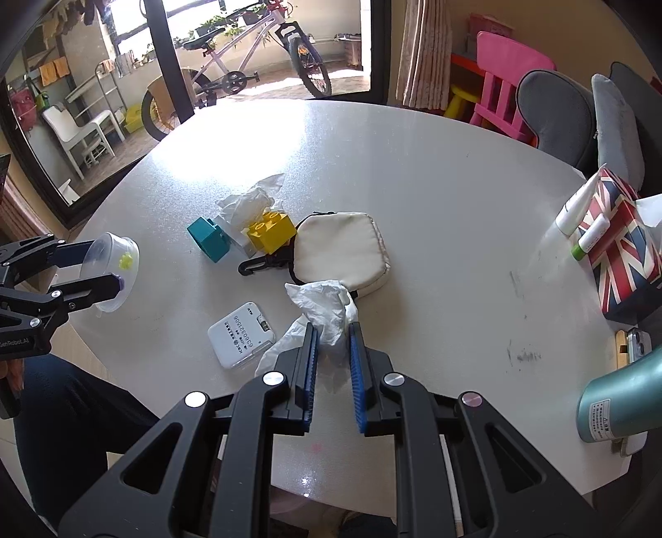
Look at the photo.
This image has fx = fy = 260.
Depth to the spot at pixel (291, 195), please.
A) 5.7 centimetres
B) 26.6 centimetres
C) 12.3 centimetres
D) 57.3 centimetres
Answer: B) 26.6 centimetres
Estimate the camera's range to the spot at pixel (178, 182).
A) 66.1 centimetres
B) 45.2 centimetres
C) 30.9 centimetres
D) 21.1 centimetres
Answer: C) 30.9 centimetres
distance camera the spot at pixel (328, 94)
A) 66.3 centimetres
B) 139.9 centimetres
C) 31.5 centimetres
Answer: B) 139.9 centimetres
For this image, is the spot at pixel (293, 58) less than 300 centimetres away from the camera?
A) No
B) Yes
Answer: B) Yes
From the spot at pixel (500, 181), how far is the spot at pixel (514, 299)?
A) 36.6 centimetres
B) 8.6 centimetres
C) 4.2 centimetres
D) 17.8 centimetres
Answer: D) 17.8 centimetres
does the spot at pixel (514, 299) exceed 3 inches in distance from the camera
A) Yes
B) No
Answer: A) Yes
